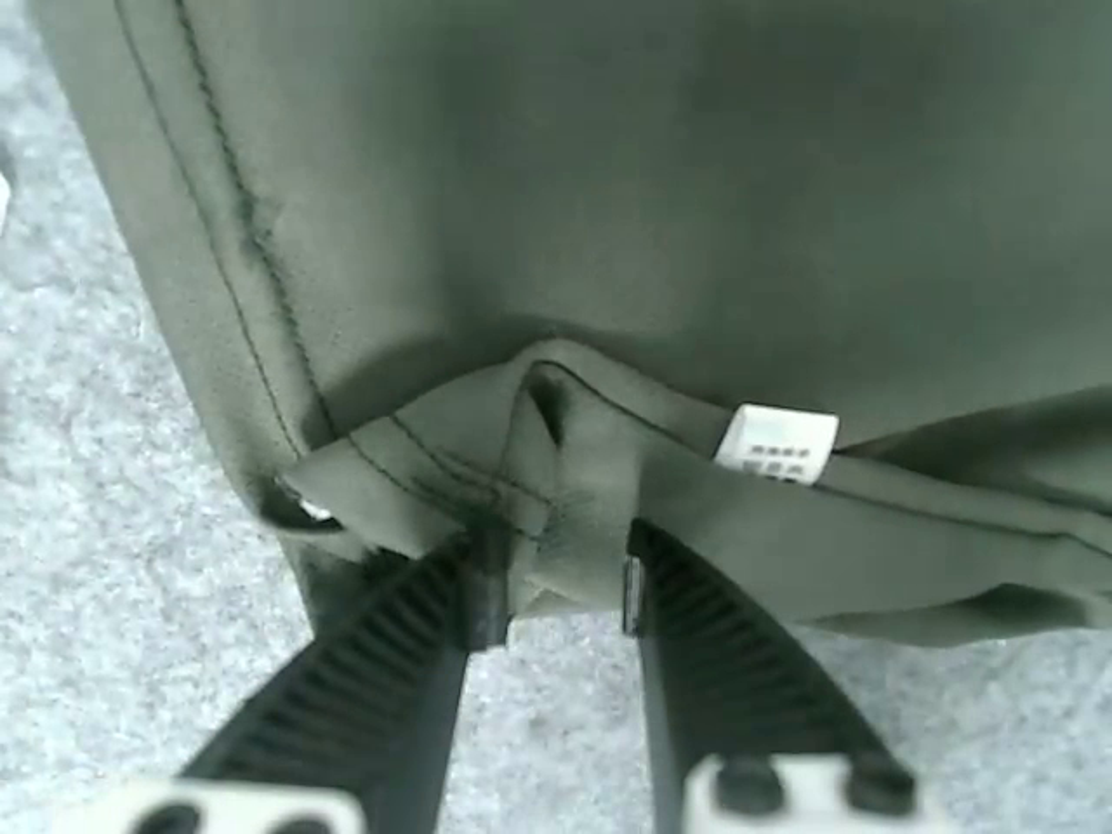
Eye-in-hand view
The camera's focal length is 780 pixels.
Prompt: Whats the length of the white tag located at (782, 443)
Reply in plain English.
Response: Probably 1.9 cm.

